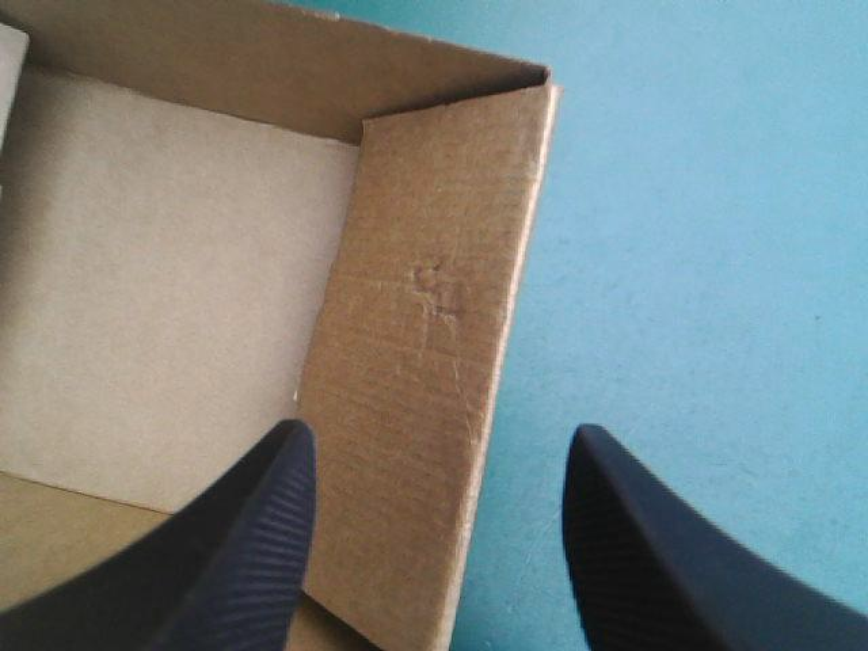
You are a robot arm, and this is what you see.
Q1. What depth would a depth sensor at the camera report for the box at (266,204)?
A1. 30 centimetres.

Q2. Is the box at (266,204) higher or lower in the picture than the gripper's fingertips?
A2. Higher.

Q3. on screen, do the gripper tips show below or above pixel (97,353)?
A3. Below.

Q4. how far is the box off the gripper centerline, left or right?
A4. Left: 8 centimetres.

